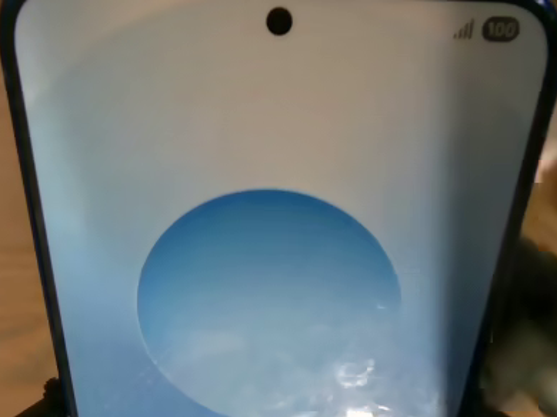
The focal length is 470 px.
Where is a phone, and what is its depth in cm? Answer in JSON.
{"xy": [279, 147], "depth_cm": 6.9}
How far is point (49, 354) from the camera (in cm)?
22.0
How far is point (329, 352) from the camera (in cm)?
8.2
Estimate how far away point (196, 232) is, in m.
0.07
